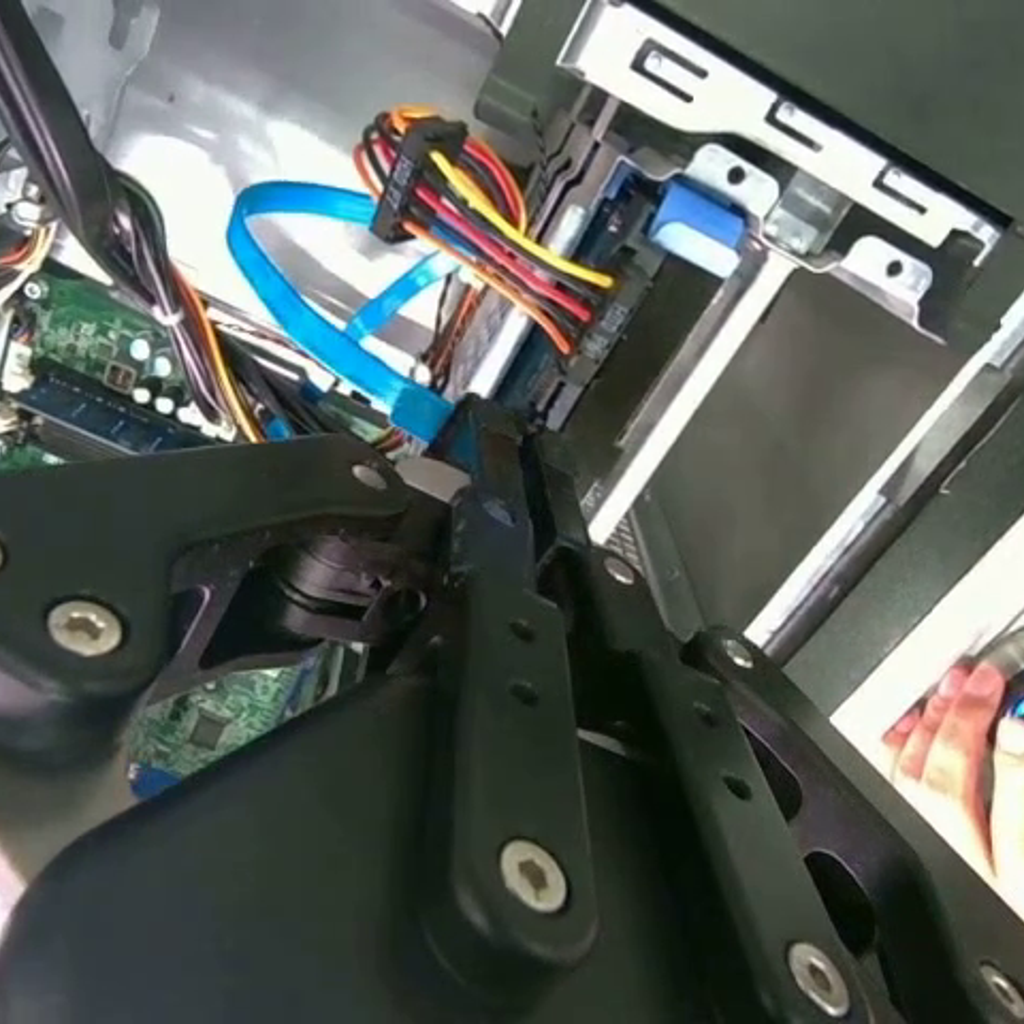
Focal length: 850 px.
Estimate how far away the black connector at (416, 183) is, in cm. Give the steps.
True size ≈ 2.4 cm
Endpoints: (394, 241), (441, 120)
Size in pixels = √((441 − 394)² + (241 − 120)²) = 130 px
Distance = focal length × true size / size in pixels = 850 × 2.4 / 130 = 15.7 cm
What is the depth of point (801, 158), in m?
0.14
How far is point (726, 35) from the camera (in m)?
0.13
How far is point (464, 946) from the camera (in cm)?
5.8
